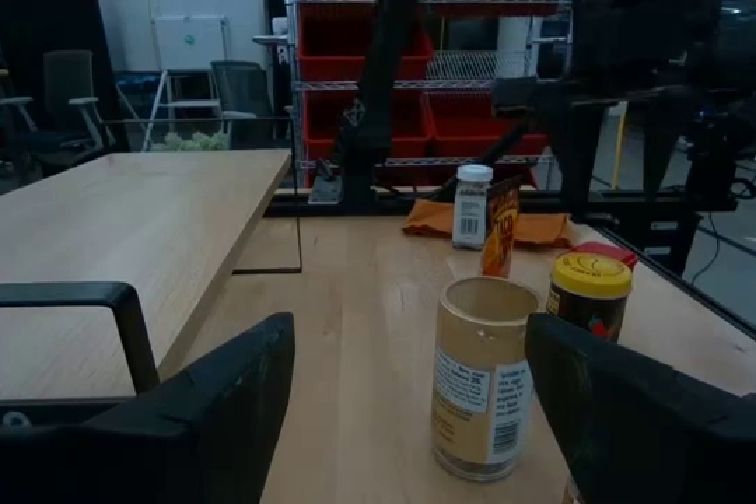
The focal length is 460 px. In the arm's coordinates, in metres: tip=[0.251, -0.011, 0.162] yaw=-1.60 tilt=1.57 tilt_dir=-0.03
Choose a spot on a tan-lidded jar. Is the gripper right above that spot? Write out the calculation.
Tan-lidded jar: pixel (487, 305)
Where the gripper would land: below the picture
Error right in the picture ≈ 0.060 m
Error up in the picture ≈ 0.153 m
Picture right, in the arm's axes = (cos(yaw), sin(yaw)) = (cos(-1.60), sin(-1.60)) = (-0.029, -1.000)
Picture up, in the arm's axes = (-sin(yaw), cos(yaw)) = (1.000, -0.029)
Move = error right · picture right + error up · picture up = 0.060 · (-0.029, -1.000) + 0.153 · (1.000, -0.029) = (0.151, -0.064) m
Goal = tip + move = (0.251, -0.011) + (0.151, -0.064) = (0.402, -0.075) m
Length of the move = √(0.151² + (-0.064)²) = 0.164 m
Lined up (within 0.02 m)? 0.164 ≥ 0.02, so no
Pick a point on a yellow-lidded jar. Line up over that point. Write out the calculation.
Yellow-lidded jar: pixel (590, 289)
Where the gripper would land: below the picture
Error right in the picture ≈ 0.128 m
Error up in the picture ≈ 0.168 m
Picture right, in the arm's axes = (cos(yaw), sin(yaw)) = (cos(-1.60), sin(-1.60)) = (-0.029, -1.000)
Picture up, in the arm's axes = (-sin(yaw), cos(yaw)) = (1.000, -0.029)
Move = error right · picture right + error up · picture up = 0.128 · (-0.029, -1.000) + 0.168 · (1.000, -0.029) = (0.164, -0.133) m
Goal = tip + move = (0.251, -0.011) + (0.164, -0.133) = (0.415, -0.144) m
Length of the move = √(0.164² + (-0.133)²) = 0.211 m
Lined up before moving (within 0.02 m)? 0.211 ≥ 0.02, so no
